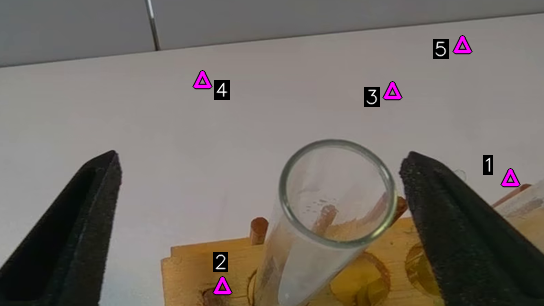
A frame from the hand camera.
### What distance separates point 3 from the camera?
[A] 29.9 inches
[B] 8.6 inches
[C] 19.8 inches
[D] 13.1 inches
D

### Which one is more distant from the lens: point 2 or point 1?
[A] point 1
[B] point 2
A

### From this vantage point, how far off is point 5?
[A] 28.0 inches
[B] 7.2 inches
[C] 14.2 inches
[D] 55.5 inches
C

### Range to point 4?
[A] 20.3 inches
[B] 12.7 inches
B

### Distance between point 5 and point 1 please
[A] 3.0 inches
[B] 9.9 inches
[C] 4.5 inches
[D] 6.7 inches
C

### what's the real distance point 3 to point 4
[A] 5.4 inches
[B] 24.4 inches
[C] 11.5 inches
A

